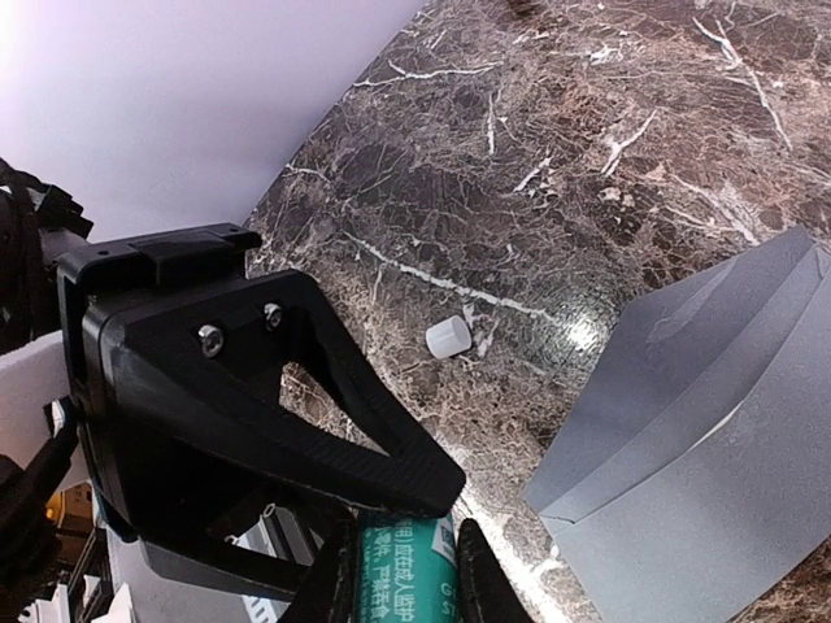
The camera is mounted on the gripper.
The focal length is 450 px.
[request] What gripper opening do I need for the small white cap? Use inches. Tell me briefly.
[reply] About 1.2 inches.
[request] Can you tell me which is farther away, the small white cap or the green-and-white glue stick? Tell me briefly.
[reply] The small white cap is deeper.
